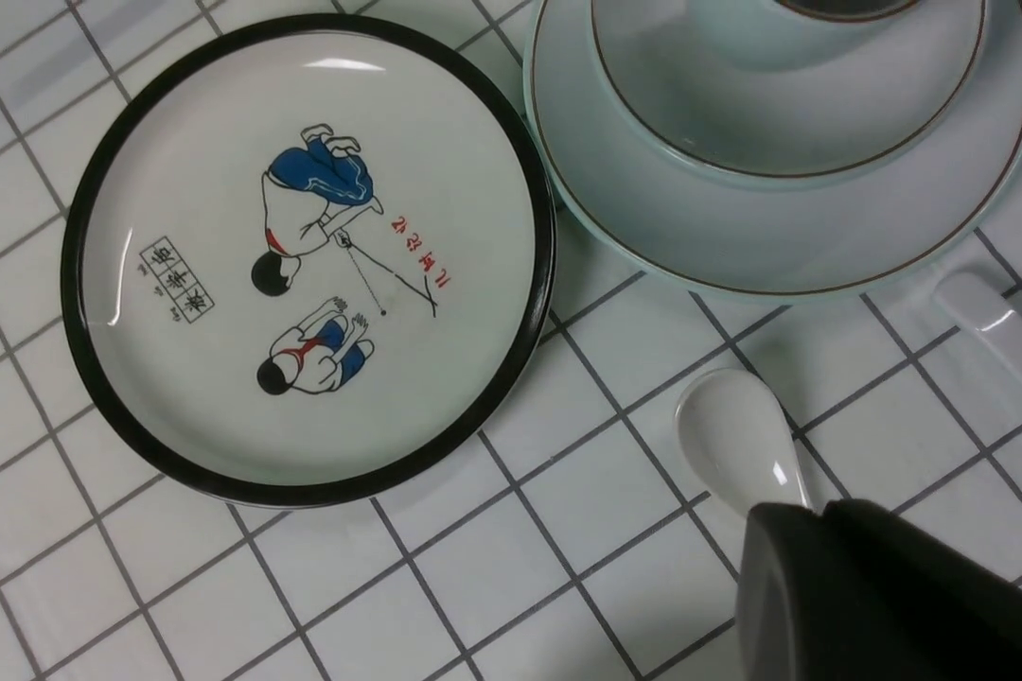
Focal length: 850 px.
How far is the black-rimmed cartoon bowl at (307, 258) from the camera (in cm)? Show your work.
Physical size: about 18.6 cm
Edges: (61, 261), (553, 261)
Apparent size = 553 - 61 = 492 px
Distance = focal length * physical size / apparent size = 850 * 18.6 / 492 = 32.1 cm
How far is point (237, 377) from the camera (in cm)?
32.6
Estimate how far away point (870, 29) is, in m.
0.242
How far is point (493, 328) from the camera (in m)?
0.311
